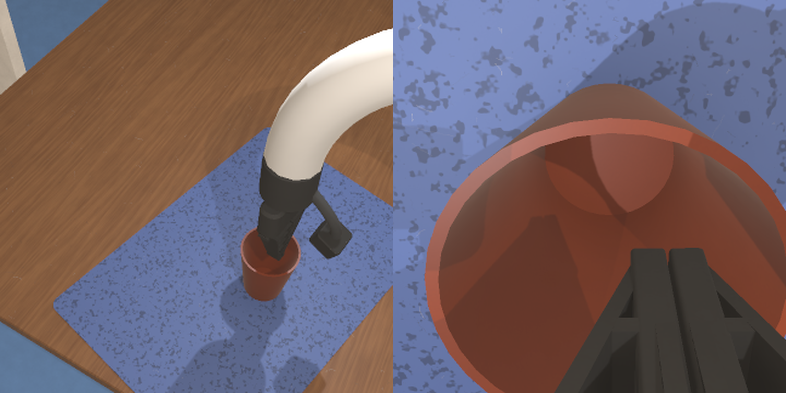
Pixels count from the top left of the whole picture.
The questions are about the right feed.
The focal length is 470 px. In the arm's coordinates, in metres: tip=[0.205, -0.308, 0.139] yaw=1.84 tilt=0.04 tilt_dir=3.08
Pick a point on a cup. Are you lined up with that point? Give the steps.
Cup: at (584, 228)
Going straight down, the gripper lands at: (633, 129)
Gap right in the image ≈ -0.020 m
Gap up in the image ≈ -0.039 m
Image right, in the arm's axes = (cos(yaw), sin(yaw)) = (cos(1.84), sin(1.84)) = (-0.266, 0.964)
Image up, in the arm's axes = (-sin(yaw), cos(yaw)) = (-0.964, -0.266)
Move = gap right × image right + gap up × image up = -0.020 × (-0.266, 0.964) + (-0.039) × (-0.964, -0.266) = (0.043, -0.009) m
Target = tip + move = (0.205, -0.308) + (0.043, -0.009) = (0.248, -0.317) m
Length of the move = √(0.043² + (-0.009)²) = 0.044 m
Lined up (within 0.02 m)? 0.044 ≥ 0.02, so no
